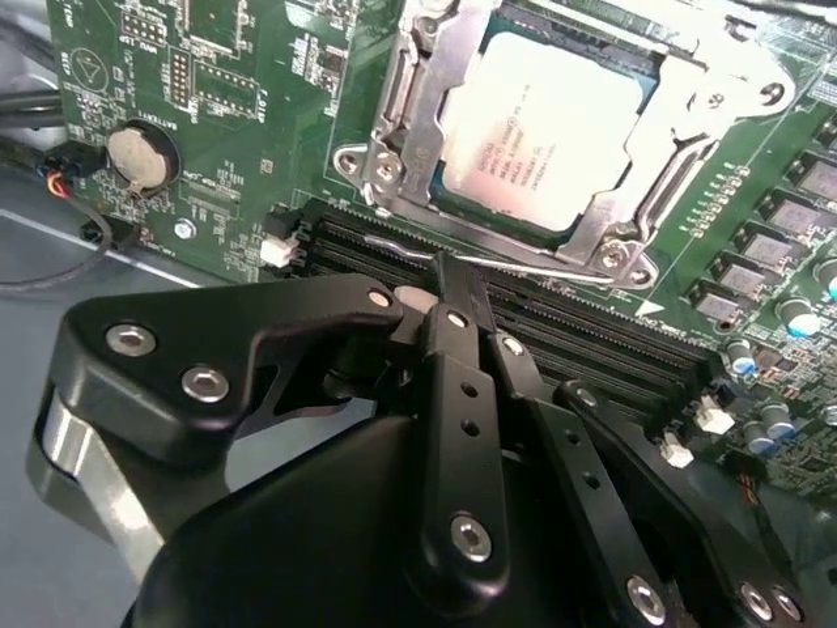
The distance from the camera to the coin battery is 0.164 m.
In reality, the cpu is 0.049 m wide.
